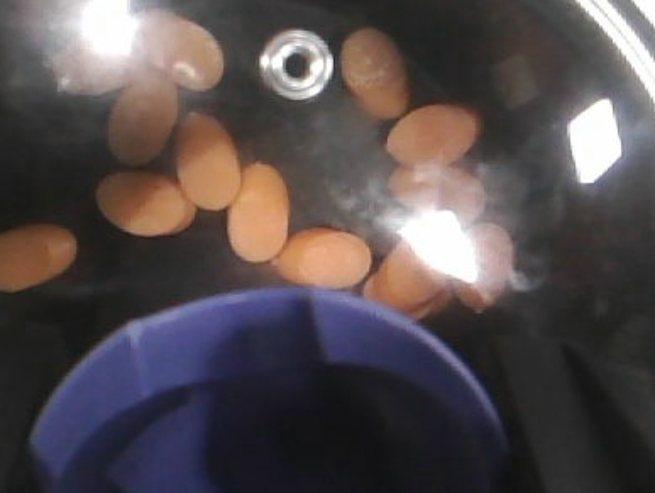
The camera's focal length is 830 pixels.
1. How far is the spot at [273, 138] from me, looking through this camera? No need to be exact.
22cm.
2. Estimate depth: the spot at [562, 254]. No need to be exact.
Somewhere near 21cm.
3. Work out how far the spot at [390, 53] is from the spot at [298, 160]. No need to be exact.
The distance is about 4cm.
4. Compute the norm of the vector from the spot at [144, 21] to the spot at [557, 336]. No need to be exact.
It's about 13cm.
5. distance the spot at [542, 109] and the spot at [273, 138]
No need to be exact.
Best guess: 7cm.
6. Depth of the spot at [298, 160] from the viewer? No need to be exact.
I'd say 22cm.
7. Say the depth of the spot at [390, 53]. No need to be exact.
Estimated at 21cm.
